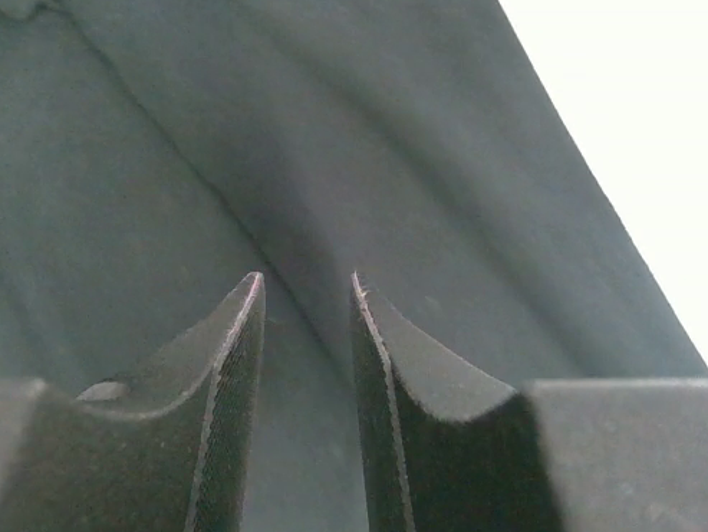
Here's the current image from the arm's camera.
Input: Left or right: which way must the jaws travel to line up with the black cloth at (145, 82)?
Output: Horizontally, the black cloth at (145, 82) is offset from the gripper to the left.
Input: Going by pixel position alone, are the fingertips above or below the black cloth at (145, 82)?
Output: In the image, the fingertips are below the black cloth at (145, 82).
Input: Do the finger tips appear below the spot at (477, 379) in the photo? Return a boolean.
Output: False.
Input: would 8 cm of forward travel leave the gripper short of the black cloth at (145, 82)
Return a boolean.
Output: false
